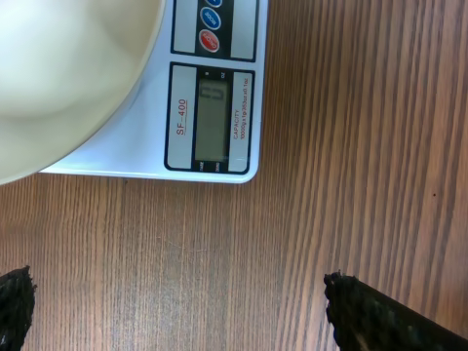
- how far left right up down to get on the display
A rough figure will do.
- Right: 2 centimeters / up: 2 centimeters
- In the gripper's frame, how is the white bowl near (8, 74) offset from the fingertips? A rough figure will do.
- Left: 10 centimeters / up: 5 centimeters / forward: 11 centimeters
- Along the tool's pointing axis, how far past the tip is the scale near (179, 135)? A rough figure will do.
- 12 centimeters
